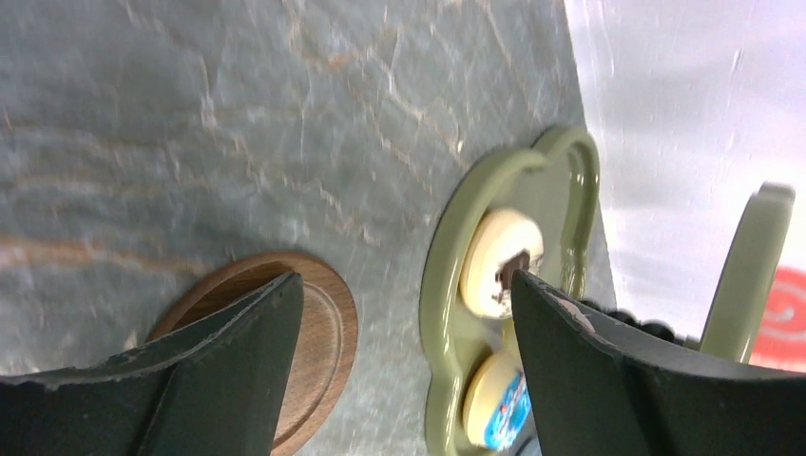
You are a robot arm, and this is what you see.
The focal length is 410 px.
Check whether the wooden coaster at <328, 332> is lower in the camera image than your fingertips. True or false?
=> true
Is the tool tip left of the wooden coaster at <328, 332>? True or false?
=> false
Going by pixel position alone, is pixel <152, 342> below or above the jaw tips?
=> below
